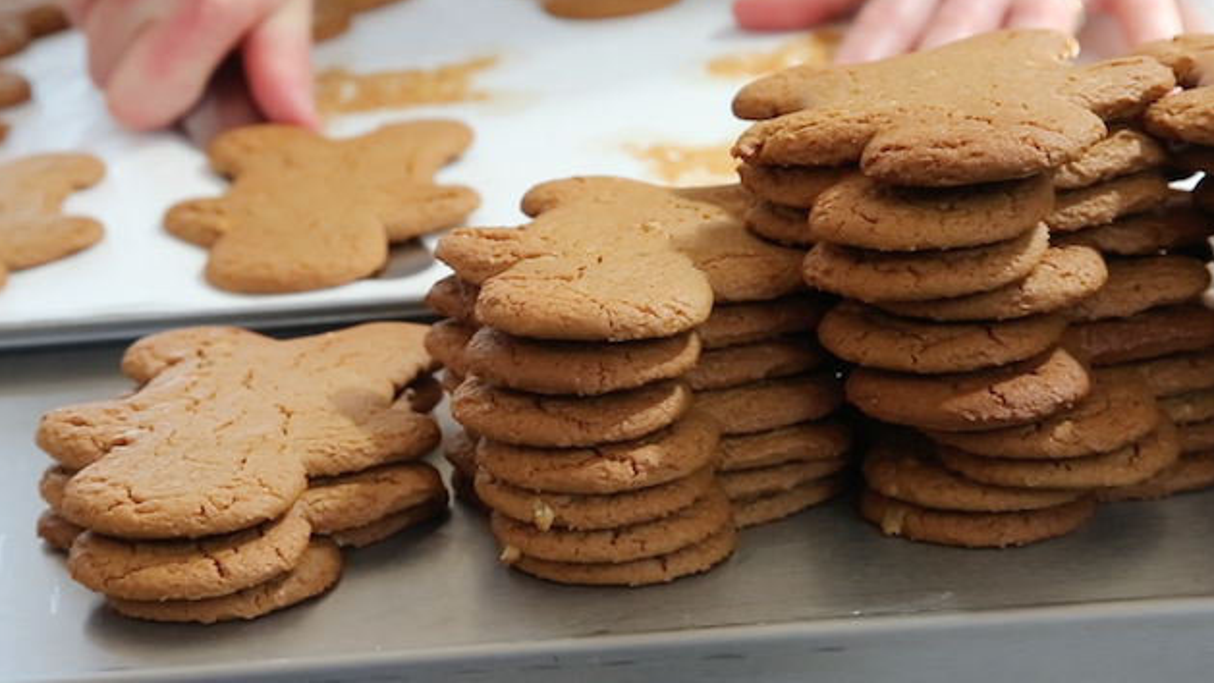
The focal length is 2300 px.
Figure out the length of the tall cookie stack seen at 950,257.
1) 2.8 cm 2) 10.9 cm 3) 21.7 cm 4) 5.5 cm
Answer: 2
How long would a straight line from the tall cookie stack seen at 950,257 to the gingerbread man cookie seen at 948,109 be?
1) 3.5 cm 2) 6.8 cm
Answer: 1
